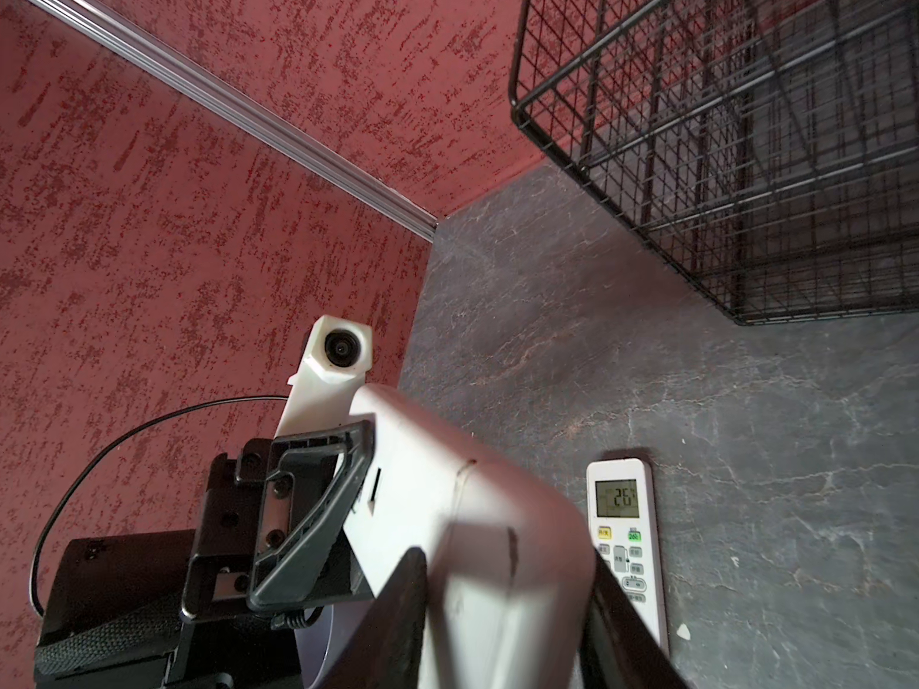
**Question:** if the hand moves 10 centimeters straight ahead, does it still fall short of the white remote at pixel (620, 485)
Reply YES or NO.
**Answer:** YES

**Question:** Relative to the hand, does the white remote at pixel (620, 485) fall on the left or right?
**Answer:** My answer: right.

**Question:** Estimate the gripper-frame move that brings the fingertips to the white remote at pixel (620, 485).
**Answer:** It's 10.6 centimeters to the right, 15.5 centimeters down and 17.6 centimeters forward.

